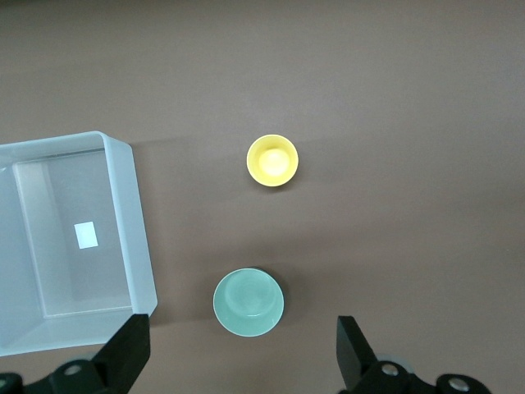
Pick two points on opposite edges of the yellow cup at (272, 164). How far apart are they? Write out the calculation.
Real span ≈ 8.2 cm
Edges: (272, 135), (272, 185)
Apparent span = 185 - 135 = 50 px
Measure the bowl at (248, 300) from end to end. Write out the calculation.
Real span ≈ 12.2 cm
Edges: (213, 302), (283, 302)
Apparent span = 283 - 213 = 70 px
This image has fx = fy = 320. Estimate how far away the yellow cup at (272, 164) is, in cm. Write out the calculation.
Depth = focal length * real span / apparent span = 320 * 8.2 / 50 = 52.5 cm
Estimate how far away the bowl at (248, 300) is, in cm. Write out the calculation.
Depth = focal length * real span / apparent span = 320 * 12.2 / 70 = 55.8 cm
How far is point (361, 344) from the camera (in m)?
0.121
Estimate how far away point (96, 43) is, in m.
0.547
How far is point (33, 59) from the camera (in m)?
0.553
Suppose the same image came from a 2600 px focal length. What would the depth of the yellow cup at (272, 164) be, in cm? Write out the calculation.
Depth = focal length * real span / apparent span = 2600 * 8.2 / 50 = 426.4 cm
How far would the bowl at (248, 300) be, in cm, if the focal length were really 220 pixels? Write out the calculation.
Depth = focal length * real span / apparent span = 220 * 12.2 / 70 = 38.3 cm
